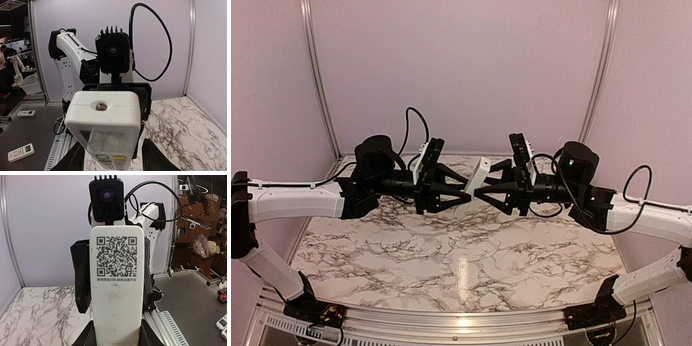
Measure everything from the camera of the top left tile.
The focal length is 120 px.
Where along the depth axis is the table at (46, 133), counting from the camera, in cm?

Approximately 52.1 cm

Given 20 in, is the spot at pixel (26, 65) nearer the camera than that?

No

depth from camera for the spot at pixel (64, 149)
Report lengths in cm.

Approximately 43.9 cm

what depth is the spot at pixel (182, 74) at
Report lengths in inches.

Approximately 31.4 in

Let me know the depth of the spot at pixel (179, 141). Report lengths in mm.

Approximately 436 mm

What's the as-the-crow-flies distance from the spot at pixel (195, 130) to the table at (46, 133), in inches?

Approximately 29.1 in

